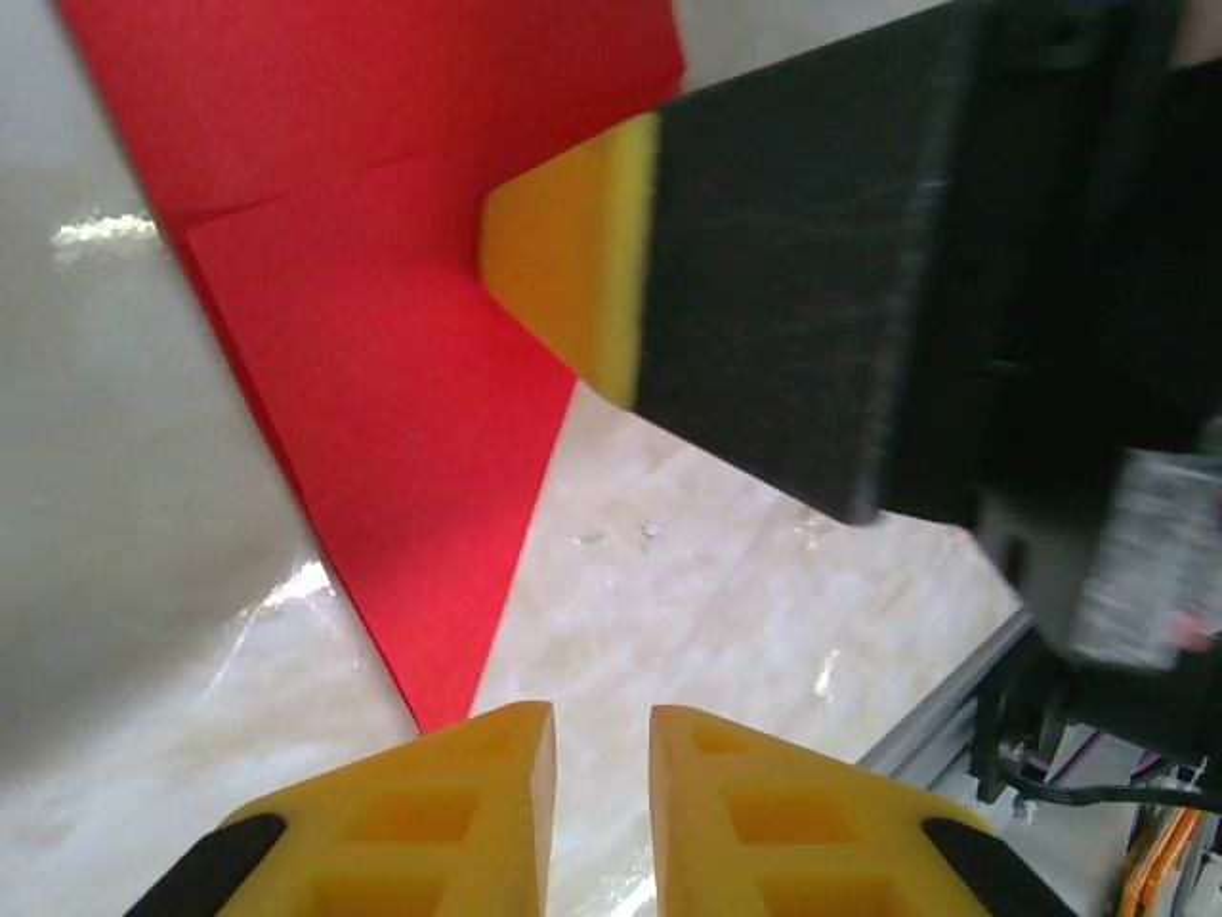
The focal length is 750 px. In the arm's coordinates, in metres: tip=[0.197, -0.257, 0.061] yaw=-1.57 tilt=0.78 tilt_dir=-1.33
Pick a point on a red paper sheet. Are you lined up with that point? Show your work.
Red paper sheet: at (409, 409)
Spot straight below the gripper: (411, 612)
Gap right in the image ~ 0.002 m
Gap up in the image ~ 0.034 m
Image right, in the arm's axes = (cos(yaw), sin(yaw)) = (cos(-1.57), sin(-1.57)) = (0.001, -1.000)
Image up, in the arm's axes = (-sin(yaw), cos(yaw)) = (1.000, 0.001)
Move = gap right * image right + gap up * image up = 0.002 * (0.001, -1.000) + 0.034 * (1.000, 0.001) = (0.034, -0.002) m
New position = tip + move = (0.197, -0.257) + (0.034, -0.002) = (0.231, -0.259) m
Length of the move = sqrt(0.034**2 + (-0.002)**2) = 0.034 m
Lined up (within 0.02 m)? 0.034 >= 0.02, so no
